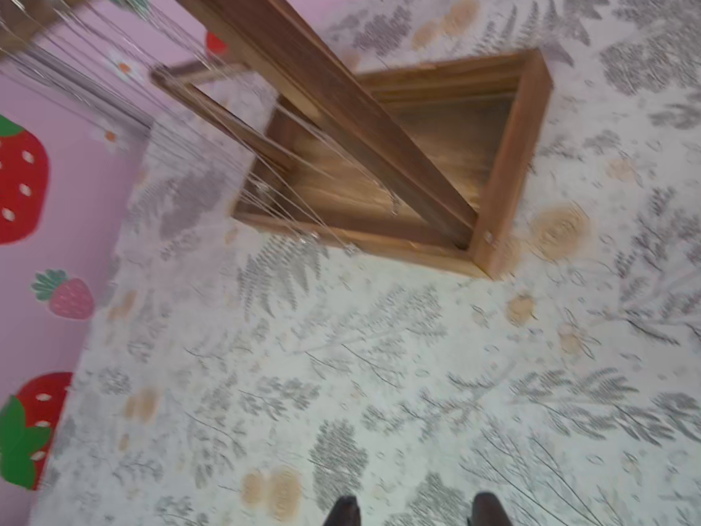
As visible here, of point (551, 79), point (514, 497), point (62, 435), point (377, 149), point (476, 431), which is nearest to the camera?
point (377, 149)

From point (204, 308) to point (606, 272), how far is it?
434mm

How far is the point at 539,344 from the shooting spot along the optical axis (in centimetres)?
24.5

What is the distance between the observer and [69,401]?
68.1 centimetres

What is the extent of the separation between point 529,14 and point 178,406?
0.50 m

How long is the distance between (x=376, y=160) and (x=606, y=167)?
0.16 m

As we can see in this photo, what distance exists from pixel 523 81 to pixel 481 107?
0.06 meters

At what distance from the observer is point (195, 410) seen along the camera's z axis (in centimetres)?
46.3

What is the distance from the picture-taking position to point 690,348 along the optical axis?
191 mm

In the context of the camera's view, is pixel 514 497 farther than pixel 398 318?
No

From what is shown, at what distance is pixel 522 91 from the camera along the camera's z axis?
27.3cm

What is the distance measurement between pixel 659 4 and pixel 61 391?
899 mm

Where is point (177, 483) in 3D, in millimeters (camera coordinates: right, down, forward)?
(-171, 210, 444)

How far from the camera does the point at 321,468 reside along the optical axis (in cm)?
32.7

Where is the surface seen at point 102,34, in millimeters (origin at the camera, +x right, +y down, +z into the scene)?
(-364, -318, 705)

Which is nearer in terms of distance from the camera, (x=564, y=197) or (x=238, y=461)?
(x=564, y=197)

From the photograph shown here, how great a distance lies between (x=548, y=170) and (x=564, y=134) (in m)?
0.03

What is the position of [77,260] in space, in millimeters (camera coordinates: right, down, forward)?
(-450, -1, 781)

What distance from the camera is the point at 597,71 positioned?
10.99 inches

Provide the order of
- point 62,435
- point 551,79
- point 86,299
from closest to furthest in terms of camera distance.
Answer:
point 551,79, point 62,435, point 86,299

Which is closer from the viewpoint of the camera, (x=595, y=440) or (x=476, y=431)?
(x=595, y=440)

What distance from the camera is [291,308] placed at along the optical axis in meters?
0.41

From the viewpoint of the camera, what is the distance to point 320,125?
18.4cm
